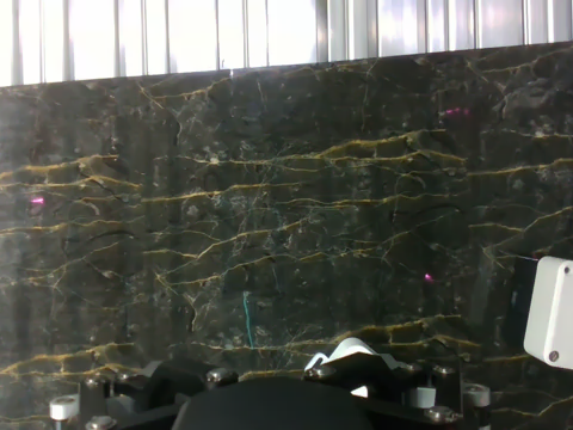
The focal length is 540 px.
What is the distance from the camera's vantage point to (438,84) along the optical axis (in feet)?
1.40

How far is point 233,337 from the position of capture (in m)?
0.42

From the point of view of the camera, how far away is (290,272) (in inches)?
16.72

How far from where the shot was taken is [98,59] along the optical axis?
42.3 cm

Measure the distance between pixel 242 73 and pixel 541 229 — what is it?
0.871 ft

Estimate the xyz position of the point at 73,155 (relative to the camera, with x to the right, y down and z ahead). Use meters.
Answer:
(-0.166, -0.046, 0.420)

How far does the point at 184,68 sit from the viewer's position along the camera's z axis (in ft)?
1.40

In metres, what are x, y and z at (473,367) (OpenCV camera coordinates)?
(0.147, 0.120, 0.429)

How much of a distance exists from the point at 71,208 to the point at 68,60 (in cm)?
11.6

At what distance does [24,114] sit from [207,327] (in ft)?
0.72

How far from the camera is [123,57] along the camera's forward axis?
0.42 m

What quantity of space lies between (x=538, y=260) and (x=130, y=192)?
1.021 ft

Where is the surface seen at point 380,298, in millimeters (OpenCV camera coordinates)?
(74, 65, 427)

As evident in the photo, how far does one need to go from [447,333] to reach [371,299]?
0.07 meters

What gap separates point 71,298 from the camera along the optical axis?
16.54 inches

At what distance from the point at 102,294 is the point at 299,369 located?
0.17 meters

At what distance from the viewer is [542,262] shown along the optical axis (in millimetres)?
387

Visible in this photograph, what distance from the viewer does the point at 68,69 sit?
42.3 cm
